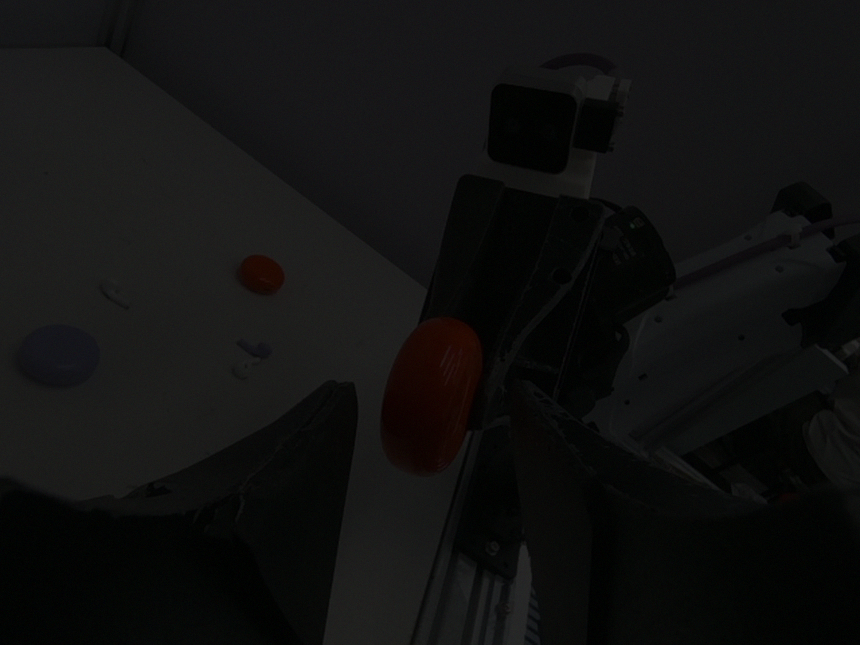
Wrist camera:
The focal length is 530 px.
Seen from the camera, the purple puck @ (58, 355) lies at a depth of thirty-eight centimetres.
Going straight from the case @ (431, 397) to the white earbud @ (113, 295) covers forty-two centimetres.
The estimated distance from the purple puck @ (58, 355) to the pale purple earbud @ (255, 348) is seventeen centimetres.
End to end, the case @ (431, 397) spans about five centimetres.
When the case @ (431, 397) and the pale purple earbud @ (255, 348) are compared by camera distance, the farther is the pale purple earbud.
